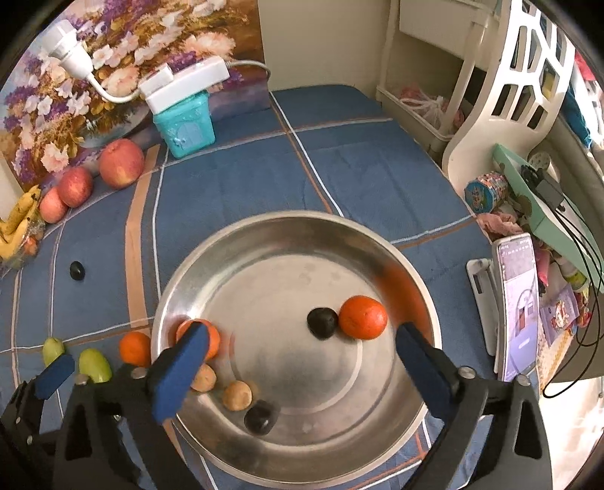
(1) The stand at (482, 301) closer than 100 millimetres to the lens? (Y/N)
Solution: N
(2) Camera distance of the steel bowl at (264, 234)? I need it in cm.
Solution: 20.8 centimetres
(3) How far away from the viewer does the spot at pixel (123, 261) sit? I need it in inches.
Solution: 8.5 inches
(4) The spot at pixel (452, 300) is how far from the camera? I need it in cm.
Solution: 20.0 centimetres
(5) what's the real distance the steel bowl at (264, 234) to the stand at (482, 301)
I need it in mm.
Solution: 242 millimetres
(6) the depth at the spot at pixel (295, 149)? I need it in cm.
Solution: 28.9 centimetres
